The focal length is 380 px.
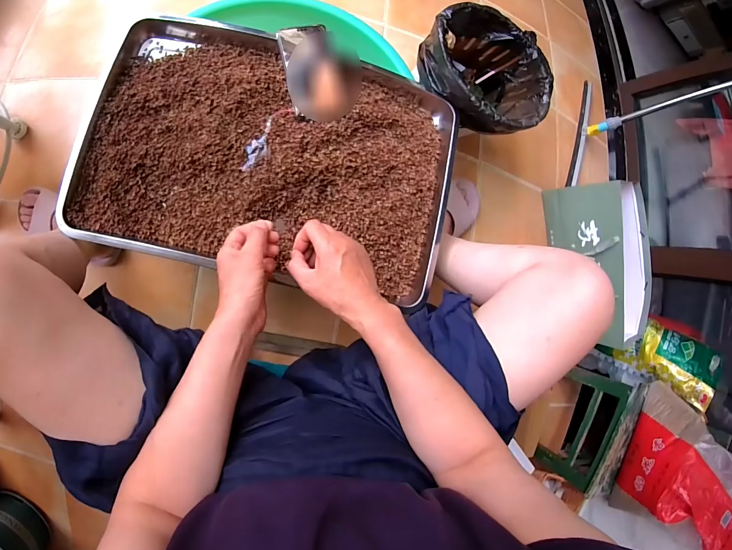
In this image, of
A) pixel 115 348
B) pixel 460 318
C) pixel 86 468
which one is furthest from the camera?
pixel 460 318

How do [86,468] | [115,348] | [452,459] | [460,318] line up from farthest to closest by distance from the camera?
[460,318] > [452,459] > [115,348] > [86,468]

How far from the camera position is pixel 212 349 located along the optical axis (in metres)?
0.354

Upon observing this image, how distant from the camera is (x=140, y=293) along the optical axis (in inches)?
24.70

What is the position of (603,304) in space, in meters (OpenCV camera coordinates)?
(0.303, 0.030, 0.404)

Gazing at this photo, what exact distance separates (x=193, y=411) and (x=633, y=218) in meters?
1.042

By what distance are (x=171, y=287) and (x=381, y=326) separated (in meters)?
0.467

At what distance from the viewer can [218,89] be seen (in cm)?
48.7

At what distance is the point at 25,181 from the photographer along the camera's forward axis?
52.1cm

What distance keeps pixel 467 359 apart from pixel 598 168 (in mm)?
1097

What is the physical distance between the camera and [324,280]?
41.8cm

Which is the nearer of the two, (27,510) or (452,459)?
(452,459)

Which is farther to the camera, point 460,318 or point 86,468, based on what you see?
point 460,318

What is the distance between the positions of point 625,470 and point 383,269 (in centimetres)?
85.2

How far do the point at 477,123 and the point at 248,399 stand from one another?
0.600 m

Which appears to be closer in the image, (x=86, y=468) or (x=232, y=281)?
(x=86, y=468)

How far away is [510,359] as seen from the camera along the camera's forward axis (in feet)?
1.373

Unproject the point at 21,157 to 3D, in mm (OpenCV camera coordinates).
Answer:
(-699, -274, 510)

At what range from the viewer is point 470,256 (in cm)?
59.4

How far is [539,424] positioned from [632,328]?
37.2 centimetres

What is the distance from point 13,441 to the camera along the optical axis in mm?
504

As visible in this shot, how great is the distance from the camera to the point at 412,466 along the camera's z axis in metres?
0.363

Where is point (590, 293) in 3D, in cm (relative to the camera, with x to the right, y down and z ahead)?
(27.9, 1.6, 40.1)
